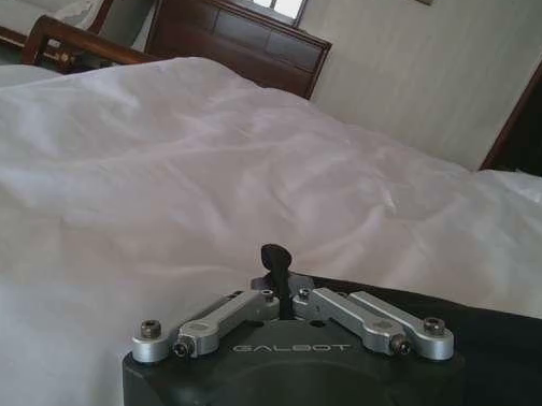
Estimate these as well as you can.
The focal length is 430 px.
How far does the camera sit from the point at (109, 272)?
=> Close to 22.0 cm.
I need the depth offset of the point at (276, 150) relative to the point at (102, 294), please.
=> 42.7 cm.
Which is closer to the camera if you compare the point at (140, 278) and the point at (502, 107)?
=> The point at (140, 278) sits closer.
What's the camera depth reading for the point at (125, 132)?
=> It's roughly 45.0 cm from the lens.
